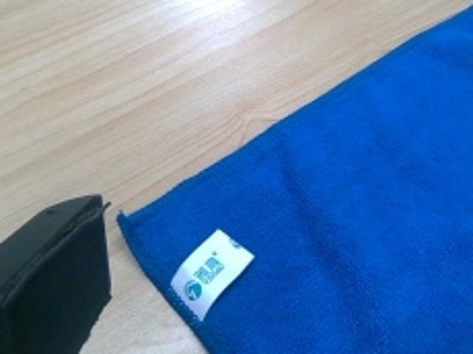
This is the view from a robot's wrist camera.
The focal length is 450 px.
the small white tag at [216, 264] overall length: 3.1cm
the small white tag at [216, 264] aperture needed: 1.9cm
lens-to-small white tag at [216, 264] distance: 18.4cm
